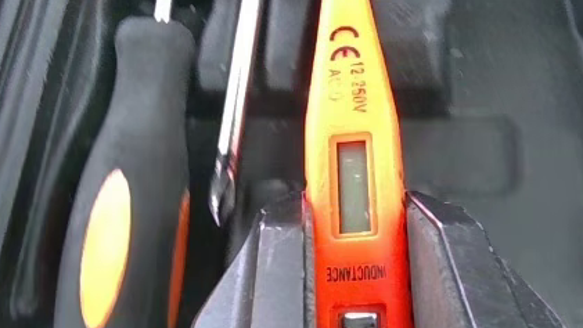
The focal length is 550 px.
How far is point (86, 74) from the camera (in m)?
0.13
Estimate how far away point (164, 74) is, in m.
0.12
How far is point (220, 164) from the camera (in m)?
0.12
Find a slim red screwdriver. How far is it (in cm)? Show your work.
Location: (353, 265)
Opposite edges: (306, 197), (405, 194)
Size in pixels = √((405 − 306)² + (197 − 194)²) = 99 px
Physical size ≈ 1.7 cm
Distance from the camera = focal length × physical size / size in pixels = 550 × 1.7 / 99 = 9.4 cm
